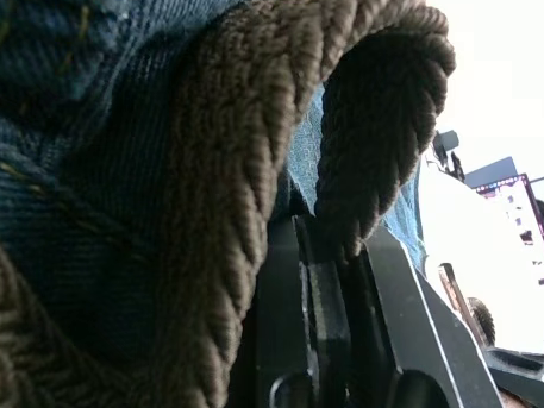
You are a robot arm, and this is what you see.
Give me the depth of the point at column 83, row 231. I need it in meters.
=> Close to 0.072m.
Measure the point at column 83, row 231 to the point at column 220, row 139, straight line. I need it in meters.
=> About 0.027m.
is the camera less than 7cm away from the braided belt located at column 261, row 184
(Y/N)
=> Y.
